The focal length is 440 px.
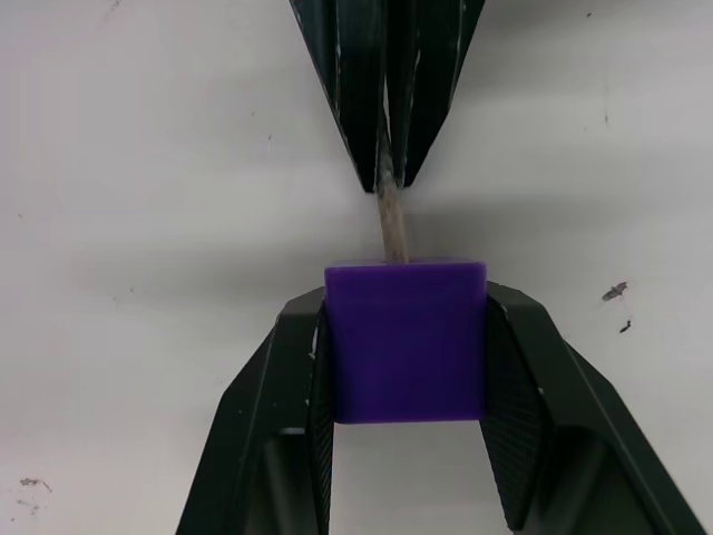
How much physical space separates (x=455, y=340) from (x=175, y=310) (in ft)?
0.238

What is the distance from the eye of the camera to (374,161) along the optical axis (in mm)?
87

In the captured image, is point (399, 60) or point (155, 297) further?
point (155, 297)

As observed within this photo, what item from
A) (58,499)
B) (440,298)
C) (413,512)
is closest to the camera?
(413,512)

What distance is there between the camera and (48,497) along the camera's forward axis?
0.110 meters

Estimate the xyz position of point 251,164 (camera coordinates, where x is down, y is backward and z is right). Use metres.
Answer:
(-0.026, -0.113, -0.027)

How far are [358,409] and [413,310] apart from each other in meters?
0.021

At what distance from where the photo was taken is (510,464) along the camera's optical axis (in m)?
0.070

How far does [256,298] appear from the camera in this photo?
0.111 m

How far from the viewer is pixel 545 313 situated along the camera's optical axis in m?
0.074

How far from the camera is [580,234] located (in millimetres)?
114

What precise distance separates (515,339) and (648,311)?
6.9 centimetres

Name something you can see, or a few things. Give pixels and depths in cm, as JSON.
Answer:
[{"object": "purple block", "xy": [406, 339], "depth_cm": 7.8}]

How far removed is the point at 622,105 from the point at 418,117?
71 mm

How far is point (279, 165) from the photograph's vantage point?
11.3 cm

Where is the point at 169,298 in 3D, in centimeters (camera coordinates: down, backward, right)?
(0.9, -11.2, -4.8)

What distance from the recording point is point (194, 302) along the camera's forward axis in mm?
112

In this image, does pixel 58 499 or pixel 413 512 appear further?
pixel 58 499
